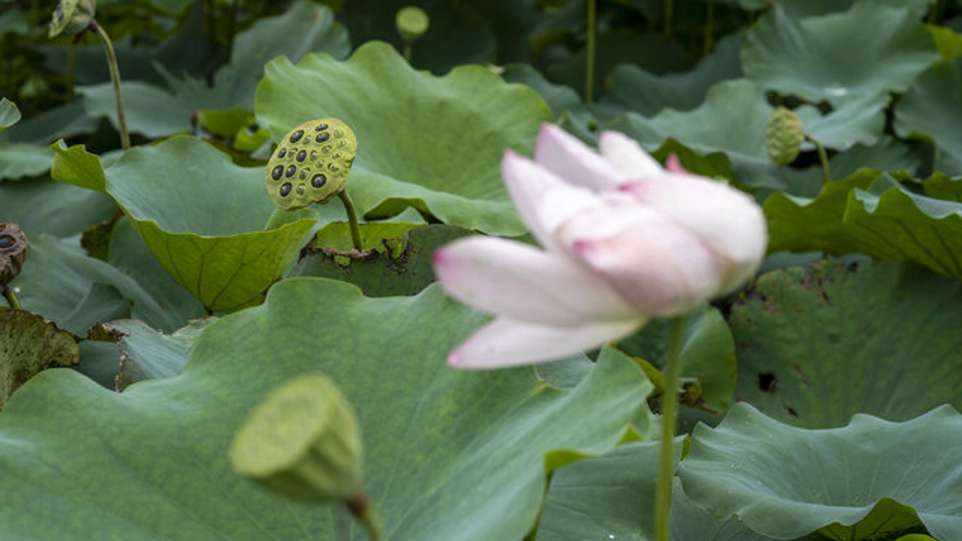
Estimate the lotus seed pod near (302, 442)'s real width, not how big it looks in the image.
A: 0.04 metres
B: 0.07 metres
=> B
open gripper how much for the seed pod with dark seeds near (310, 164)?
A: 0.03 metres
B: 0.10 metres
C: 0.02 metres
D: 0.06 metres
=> B
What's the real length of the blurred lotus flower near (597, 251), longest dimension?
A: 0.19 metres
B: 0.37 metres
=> A
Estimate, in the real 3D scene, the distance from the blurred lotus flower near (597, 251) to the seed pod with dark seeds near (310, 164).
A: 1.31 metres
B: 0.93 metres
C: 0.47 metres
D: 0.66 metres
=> D
